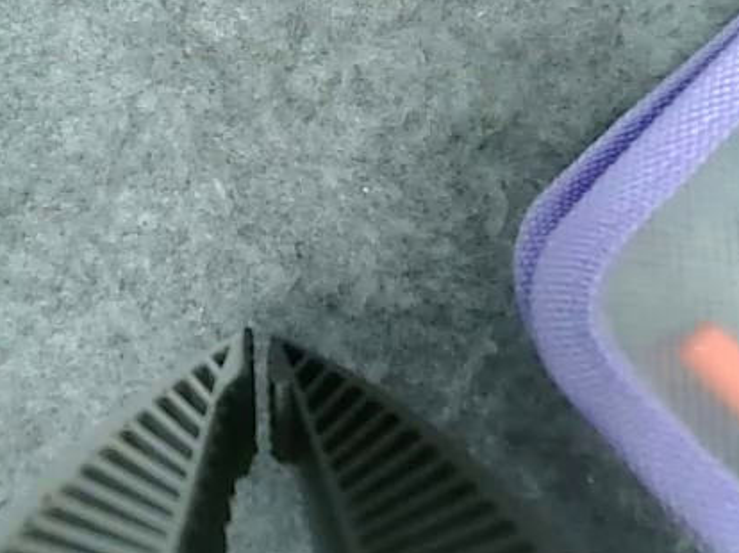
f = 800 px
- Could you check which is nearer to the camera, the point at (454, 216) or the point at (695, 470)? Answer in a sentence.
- Between the point at (695, 470) and the point at (454, 216), the nearer to the camera turns out to be the point at (695, 470).
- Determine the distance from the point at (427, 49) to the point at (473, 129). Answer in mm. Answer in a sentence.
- The distance of the point at (427, 49) from the point at (473, 129) is about 21 millimetres.
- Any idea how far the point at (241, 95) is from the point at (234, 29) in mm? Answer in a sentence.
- In the real scene, the point at (241, 95) and the point at (234, 29) are separated by 16 millimetres, point to point.
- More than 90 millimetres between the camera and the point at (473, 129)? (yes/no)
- Yes.
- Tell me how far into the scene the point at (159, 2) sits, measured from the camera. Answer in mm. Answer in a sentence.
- From the lens, the point at (159, 2) is about 170 millimetres away.
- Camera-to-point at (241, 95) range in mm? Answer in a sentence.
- Measured from the camera, the point at (241, 95) is 166 millimetres away.
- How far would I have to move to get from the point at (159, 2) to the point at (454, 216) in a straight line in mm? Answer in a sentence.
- As the crow flies, the point at (159, 2) to the point at (454, 216) is 79 millimetres.
